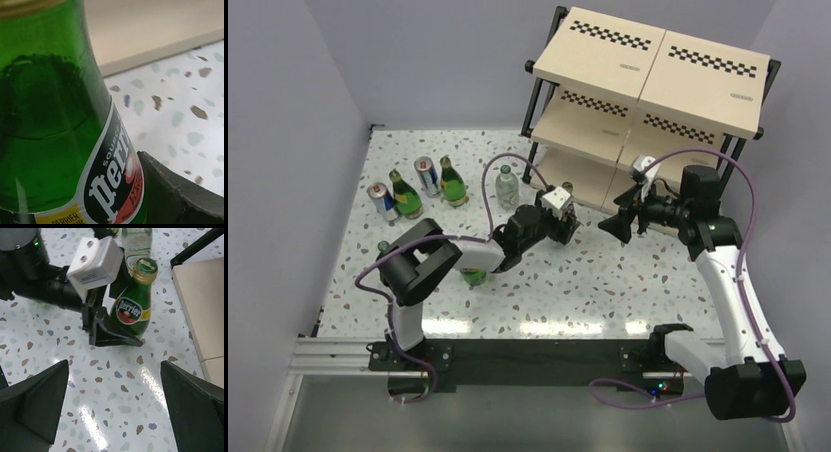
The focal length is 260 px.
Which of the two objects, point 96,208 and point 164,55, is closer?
point 96,208

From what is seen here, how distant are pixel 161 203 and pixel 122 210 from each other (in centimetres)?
3.0

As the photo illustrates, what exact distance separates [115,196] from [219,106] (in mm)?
256

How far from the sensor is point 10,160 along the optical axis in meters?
0.06

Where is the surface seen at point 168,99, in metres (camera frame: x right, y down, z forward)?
(0.063, -0.014, 0.295)

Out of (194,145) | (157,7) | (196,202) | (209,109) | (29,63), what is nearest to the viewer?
(29,63)

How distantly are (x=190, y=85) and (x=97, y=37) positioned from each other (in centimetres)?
12.3

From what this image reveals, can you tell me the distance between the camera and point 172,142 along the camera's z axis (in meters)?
0.27

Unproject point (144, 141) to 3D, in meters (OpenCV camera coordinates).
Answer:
(0.033, 0.030, 0.264)

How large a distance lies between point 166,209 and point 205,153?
0.607 feet

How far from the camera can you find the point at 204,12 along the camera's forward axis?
1.118 feet

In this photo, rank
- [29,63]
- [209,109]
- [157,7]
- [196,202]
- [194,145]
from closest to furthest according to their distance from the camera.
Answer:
[29,63]
[196,202]
[194,145]
[209,109]
[157,7]

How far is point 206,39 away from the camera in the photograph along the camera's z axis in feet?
1.09

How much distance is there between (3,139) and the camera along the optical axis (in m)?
0.06

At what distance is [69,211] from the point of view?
0.222 ft

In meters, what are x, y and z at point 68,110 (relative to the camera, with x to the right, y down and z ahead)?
(-0.011, 0.000, 0.063)

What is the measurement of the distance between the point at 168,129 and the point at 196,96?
6.0cm

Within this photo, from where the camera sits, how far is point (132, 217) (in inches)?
3.27

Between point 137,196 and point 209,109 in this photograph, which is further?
point 209,109

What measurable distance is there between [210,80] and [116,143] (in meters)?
0.27

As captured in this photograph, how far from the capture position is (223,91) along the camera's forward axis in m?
0.31

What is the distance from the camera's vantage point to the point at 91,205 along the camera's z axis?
0.230ft

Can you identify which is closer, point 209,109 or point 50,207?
point 50,207
